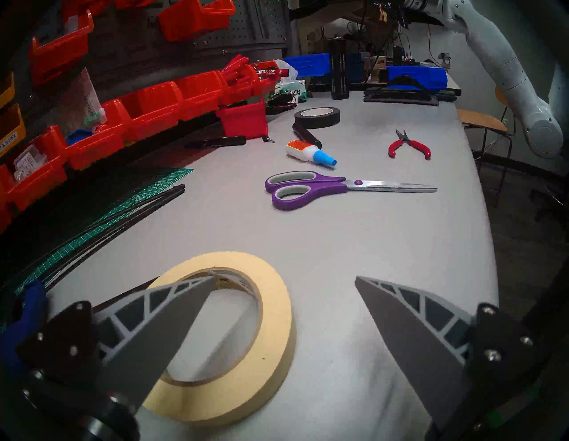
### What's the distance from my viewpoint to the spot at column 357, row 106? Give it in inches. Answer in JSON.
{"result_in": 24.6}

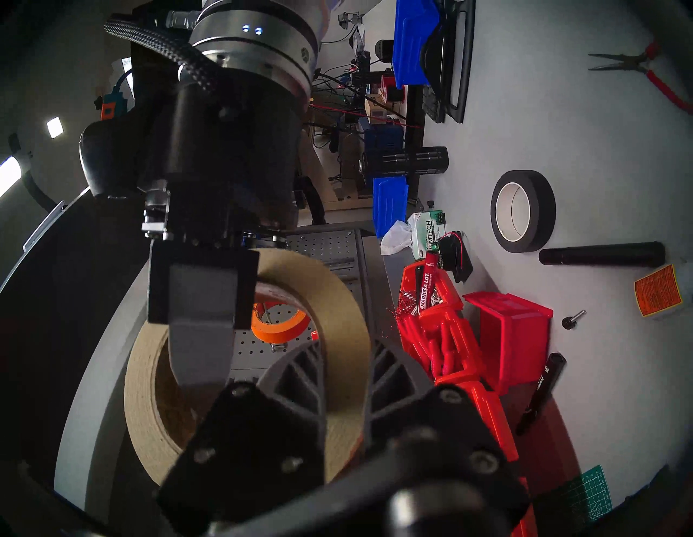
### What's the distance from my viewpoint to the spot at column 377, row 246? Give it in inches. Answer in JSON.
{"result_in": 31.9}

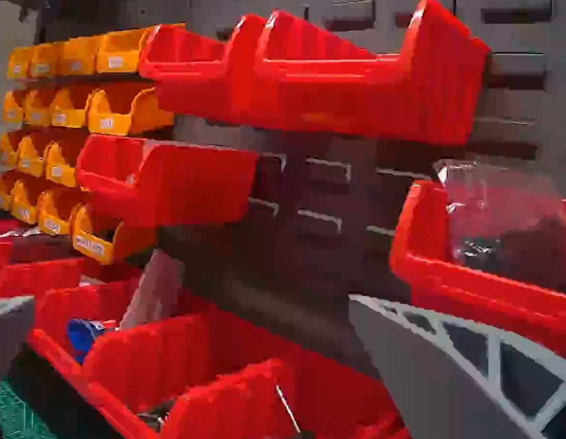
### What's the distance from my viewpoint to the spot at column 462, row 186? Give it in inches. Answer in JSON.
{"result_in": 10.3}

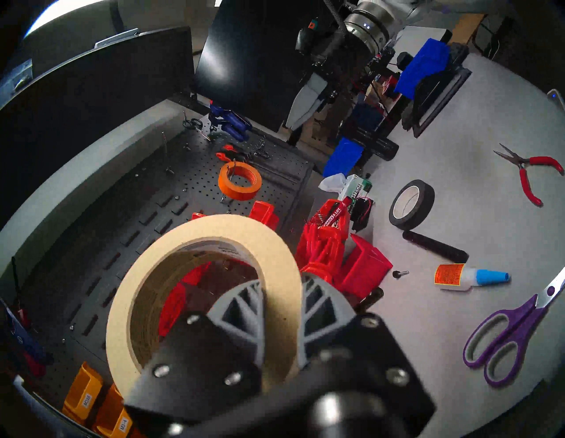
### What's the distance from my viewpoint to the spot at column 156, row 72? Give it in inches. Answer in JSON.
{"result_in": 27.2}

